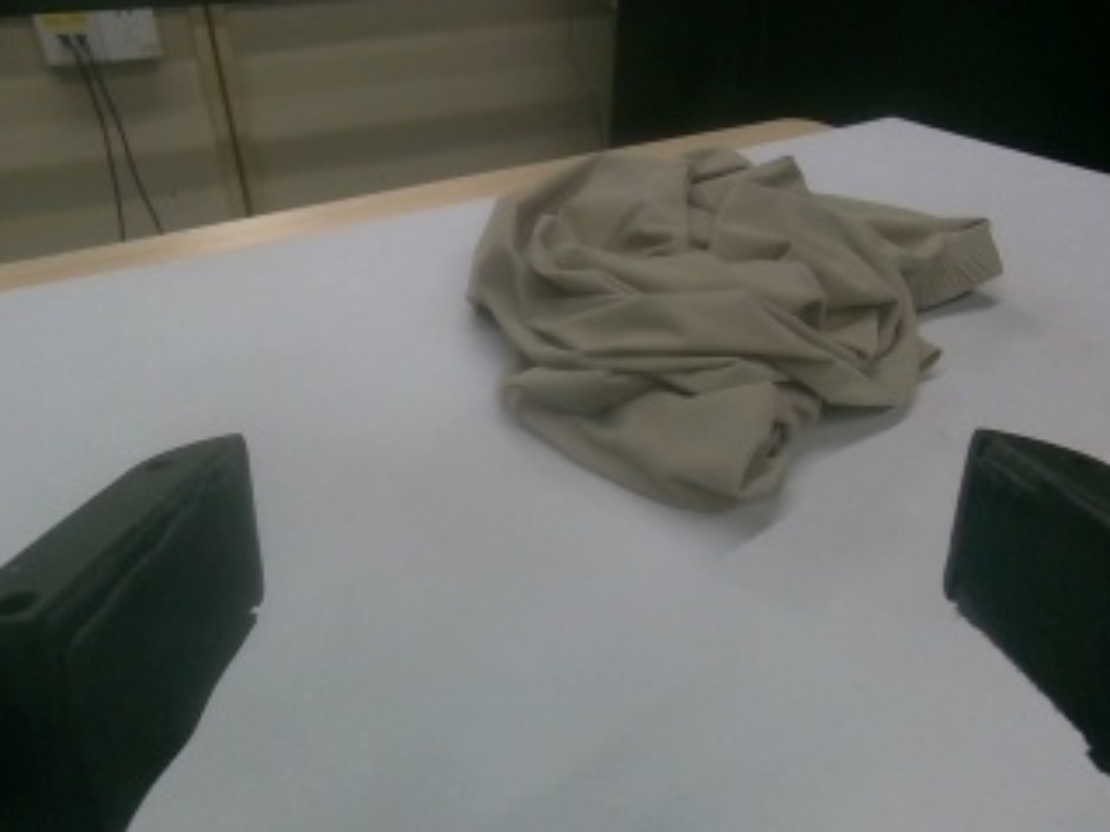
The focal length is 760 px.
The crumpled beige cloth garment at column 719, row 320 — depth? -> Somewhere near 0.260 metres.
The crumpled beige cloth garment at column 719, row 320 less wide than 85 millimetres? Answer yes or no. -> No
